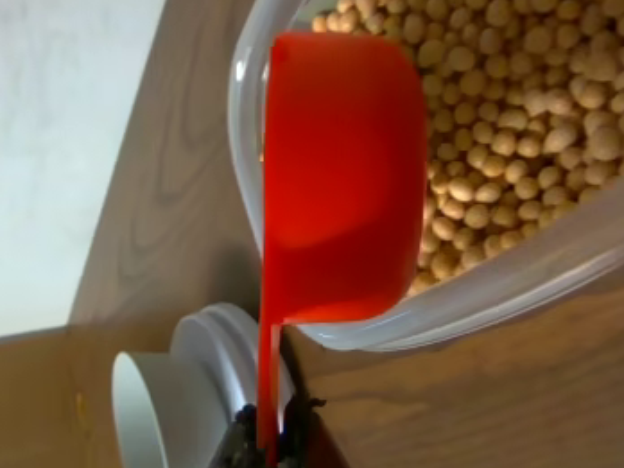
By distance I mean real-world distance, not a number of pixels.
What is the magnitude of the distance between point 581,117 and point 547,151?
11mm

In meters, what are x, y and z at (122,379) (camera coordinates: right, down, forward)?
(-0.133, 0.102, 0.395)

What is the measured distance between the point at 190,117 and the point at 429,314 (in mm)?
340

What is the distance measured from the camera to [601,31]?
147mm

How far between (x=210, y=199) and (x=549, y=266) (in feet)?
1.113

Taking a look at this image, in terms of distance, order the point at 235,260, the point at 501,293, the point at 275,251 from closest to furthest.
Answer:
the point at 275,251 < the point at 501,293 < the point at 235,260

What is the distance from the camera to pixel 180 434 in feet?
1.036

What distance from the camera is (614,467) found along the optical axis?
187 millimetres

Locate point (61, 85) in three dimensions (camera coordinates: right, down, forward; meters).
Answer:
(-0.223, -0.133, 0.503)

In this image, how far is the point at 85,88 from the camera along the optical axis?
51.9 cm

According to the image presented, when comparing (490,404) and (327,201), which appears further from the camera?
(490,404)

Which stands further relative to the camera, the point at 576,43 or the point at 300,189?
the point at 576,43

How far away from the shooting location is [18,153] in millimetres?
570

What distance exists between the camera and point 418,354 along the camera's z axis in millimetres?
258

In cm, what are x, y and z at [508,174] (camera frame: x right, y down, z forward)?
(5.2, -1.6, 16.2)

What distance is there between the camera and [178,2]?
44.2 cm

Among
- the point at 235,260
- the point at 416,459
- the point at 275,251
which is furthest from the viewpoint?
the point at 235,260

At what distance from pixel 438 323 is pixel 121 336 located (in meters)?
0.651

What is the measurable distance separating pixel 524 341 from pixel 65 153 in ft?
1.726

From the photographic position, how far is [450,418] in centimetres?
24.5

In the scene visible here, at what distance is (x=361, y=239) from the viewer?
105mm

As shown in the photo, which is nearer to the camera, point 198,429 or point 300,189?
point 300,189

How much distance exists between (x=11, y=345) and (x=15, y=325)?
6.6 centimetres
